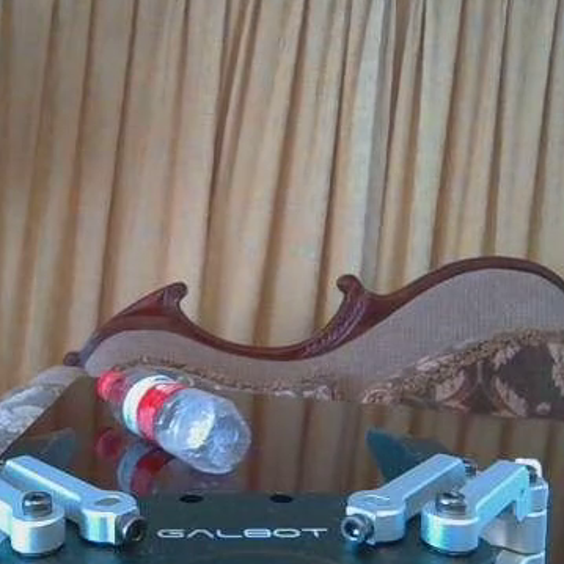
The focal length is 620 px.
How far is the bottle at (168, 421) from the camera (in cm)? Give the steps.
True size ≈ 5.8 cm
Edges: (156, 444), (189, 387)
Size in pixels = √((189 − 156)² + (444 − 387)²) = 66 px
Distance from the camera = focal length × true size ÷ size in pixels = 620 × 5.8 ÷ 66 = 54.5 cm
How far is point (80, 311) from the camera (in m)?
2.536
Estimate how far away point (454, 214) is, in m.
2.566
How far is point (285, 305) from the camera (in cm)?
254.3
